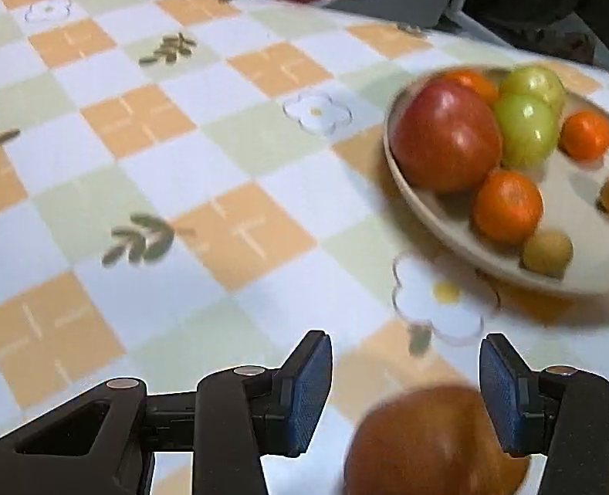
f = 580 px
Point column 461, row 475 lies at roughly 15.6cm from the camera.
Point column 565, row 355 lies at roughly 26.5cm from the camera.
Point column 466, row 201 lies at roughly 31.8cm from the camera.
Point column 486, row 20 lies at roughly 137.3cm from the camera.
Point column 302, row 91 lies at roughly 37.4cm from the camera.
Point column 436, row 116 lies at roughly 28.2cm from the camera.
